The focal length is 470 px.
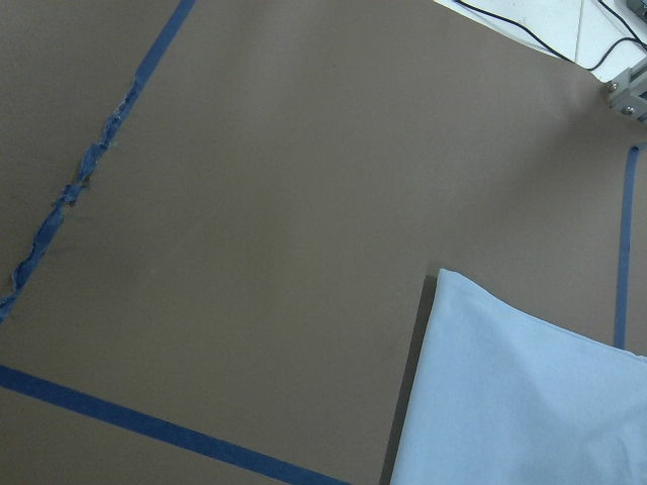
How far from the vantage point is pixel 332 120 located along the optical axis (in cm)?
35.4

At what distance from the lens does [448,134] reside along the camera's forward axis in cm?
37.8

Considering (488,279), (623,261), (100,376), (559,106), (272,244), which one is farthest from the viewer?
(559,106)

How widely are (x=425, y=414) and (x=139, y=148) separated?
253 millimetres

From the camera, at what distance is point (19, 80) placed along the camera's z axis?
0.996ft

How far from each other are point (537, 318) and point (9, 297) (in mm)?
341

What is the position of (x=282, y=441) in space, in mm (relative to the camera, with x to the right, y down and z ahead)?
(-24, 114, 273)

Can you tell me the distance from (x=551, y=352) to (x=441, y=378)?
3.58 inches

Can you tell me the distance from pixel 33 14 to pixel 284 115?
0.18 meters

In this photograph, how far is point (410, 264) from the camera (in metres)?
0.33

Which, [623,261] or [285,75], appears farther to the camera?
[623,261]

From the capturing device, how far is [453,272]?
0.34 meters

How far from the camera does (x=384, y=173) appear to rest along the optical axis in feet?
1.15

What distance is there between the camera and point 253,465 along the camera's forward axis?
0.870 feet

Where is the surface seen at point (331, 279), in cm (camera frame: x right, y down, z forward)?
(0.5, 2.3, 31.3)

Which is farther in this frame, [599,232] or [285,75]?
[599,232]

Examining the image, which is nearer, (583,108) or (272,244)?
(272,244)

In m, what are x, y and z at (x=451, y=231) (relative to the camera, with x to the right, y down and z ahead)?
(0.095, -0.010, 0.349)

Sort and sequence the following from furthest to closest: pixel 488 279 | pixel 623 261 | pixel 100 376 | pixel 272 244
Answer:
pixel 623 261, pixel 488 279, pixel 272 244, pixel 100 376

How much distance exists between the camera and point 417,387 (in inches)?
11.92

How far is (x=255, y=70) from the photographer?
352 mm

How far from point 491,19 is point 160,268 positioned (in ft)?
1.74

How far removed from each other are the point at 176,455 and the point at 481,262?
0.787ft
